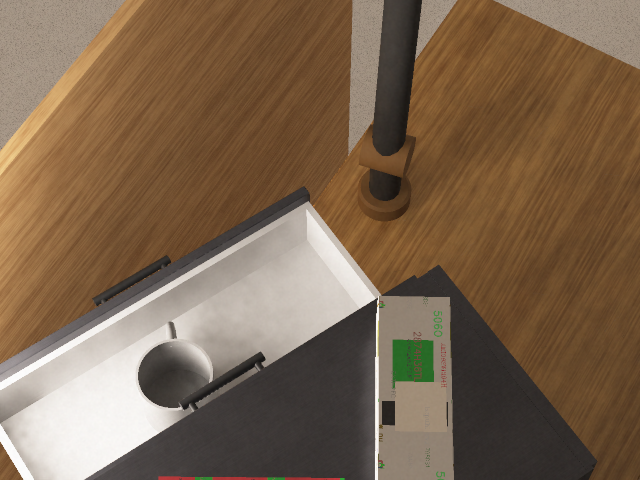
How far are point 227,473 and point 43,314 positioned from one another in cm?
63.5

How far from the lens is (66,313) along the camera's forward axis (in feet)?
6.725

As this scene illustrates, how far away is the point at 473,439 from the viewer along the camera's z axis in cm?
144.3

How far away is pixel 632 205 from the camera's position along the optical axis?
211.0 centimetres

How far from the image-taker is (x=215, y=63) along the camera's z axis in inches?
82.64

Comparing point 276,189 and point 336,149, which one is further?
point 336,149

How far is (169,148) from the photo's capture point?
2098 millimetres

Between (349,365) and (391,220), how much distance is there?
2.090 ft

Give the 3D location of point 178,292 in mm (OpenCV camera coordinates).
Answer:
(-165, 61, 1705)

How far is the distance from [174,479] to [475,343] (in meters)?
0.334

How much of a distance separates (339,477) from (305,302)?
1.231 ft

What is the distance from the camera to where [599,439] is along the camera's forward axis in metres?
1.942

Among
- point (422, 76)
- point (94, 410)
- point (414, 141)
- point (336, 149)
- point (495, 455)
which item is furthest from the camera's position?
point (336, 149)

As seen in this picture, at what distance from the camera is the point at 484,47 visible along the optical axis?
2.241m

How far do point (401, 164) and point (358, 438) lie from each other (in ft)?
1.992

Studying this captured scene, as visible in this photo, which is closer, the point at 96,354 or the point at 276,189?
the point at 96,354

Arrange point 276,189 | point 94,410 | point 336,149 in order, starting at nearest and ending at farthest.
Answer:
point 94,410
point 276,189
point 336,149

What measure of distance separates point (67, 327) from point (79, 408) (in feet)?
0.368

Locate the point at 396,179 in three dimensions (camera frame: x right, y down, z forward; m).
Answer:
(0.106, -0.084, 2.031)

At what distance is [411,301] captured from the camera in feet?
4.718

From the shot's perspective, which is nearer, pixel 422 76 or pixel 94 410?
pixel 94 410

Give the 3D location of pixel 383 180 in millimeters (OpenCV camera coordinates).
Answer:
(88, -82, 2024)

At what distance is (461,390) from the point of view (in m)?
1.467
